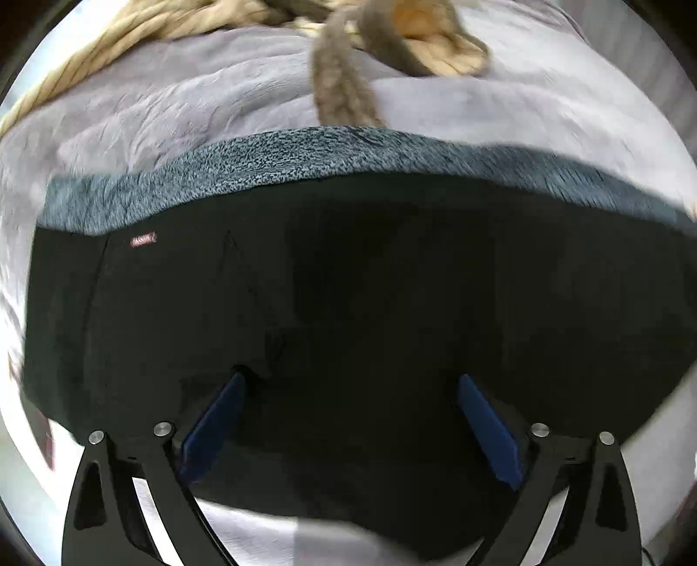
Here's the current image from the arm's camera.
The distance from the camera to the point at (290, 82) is one hundred twenty-nine millimetres.
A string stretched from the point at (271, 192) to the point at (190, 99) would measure one hundred six millimetres.
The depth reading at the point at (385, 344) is one hundred two millimetres.
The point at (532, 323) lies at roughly ninety-eight millimetres from the camera.
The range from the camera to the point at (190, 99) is one hundred eighteen millimetres.
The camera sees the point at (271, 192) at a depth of one hundred sixteen millimetres.
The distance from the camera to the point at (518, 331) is ninety-eight millimetres.
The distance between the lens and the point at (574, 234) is one hundred two millimetres.
